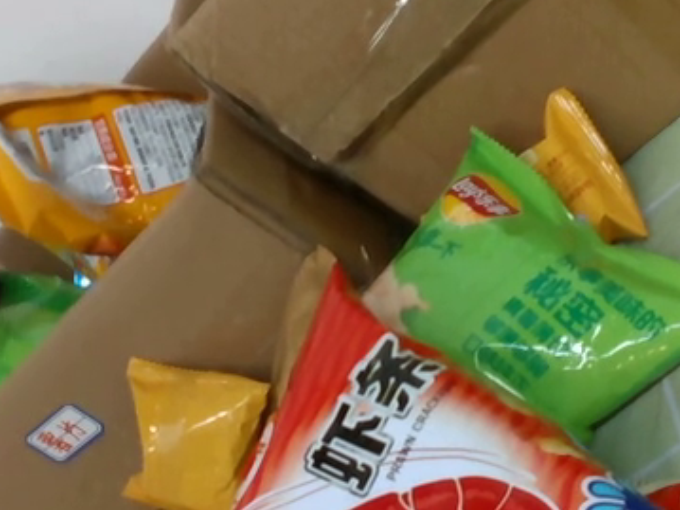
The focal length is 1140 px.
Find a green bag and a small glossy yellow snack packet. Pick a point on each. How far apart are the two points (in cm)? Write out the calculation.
Green bag: pixel (567, 319), depth: about 41.3 cm
Small glossy yellow snack packet: pixel (571, 158), depth: about 47.6 cm
Offset across the image: about 7.0 cm
Depth offset = 47.6 - 41.3 = 6.3 cm
Distance = sqrt(offset across the image^2 + depth offset^2) = sqrt(7.0^2 + 6.3^2) = 9.4 cm
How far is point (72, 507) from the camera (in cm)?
59.1
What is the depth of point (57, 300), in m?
0.617
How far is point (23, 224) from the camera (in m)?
0.483
